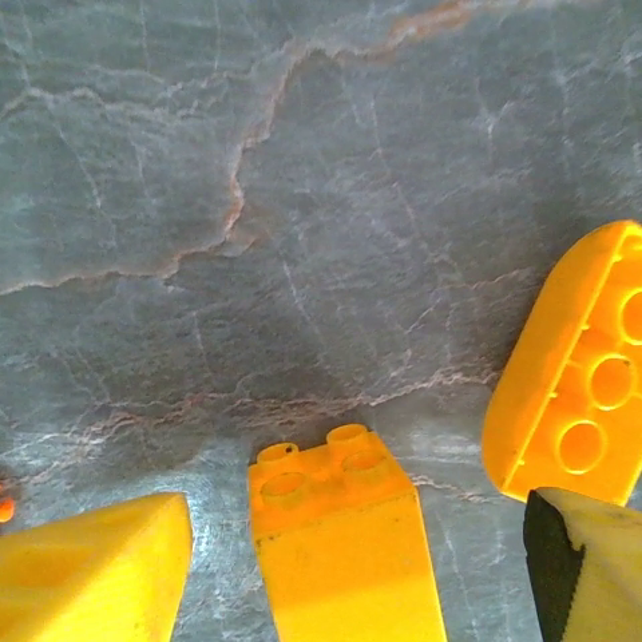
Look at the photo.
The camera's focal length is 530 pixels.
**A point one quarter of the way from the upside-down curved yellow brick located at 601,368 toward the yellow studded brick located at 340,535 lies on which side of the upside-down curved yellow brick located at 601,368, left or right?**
left

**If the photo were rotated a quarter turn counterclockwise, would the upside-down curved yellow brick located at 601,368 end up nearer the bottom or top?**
top

